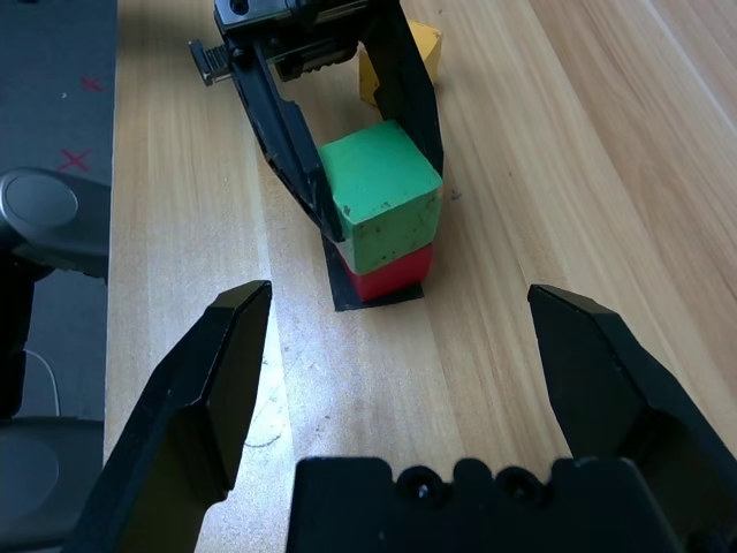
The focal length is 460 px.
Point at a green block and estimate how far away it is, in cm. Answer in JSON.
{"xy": [385, 184], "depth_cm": 17.1}
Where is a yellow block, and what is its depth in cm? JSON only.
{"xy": [428, 39], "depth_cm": 27.5}
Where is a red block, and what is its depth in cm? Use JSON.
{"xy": [410, 270], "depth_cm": 23.3}
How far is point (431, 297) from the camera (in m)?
0.248
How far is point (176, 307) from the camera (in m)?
0.248
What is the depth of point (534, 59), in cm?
32.1
